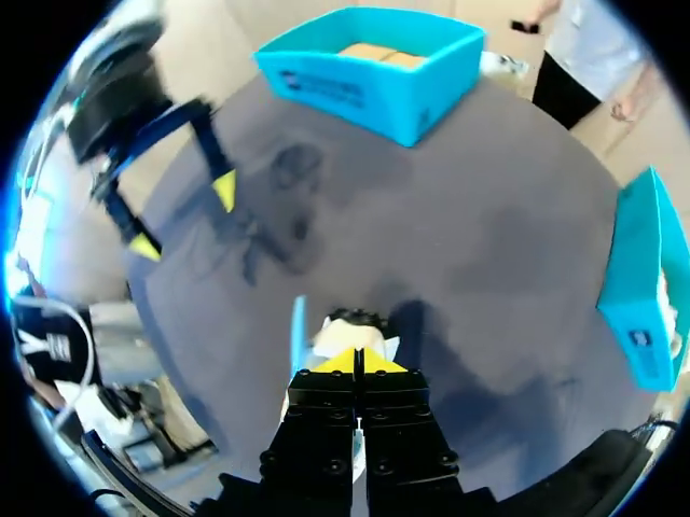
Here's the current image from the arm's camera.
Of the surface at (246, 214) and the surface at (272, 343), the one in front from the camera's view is the surface at (272, 343).
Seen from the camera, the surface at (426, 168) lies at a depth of 301 millimeters.
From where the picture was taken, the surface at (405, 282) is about 276 millimeters away.
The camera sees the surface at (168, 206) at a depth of 402 millimeters.
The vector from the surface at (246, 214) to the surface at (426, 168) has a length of 294 millimeters.
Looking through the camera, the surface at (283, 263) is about 308 millimeters away.
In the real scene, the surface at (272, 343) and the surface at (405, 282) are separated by 200 millimeters, point to point.
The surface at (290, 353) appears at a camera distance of 281 millimeters.
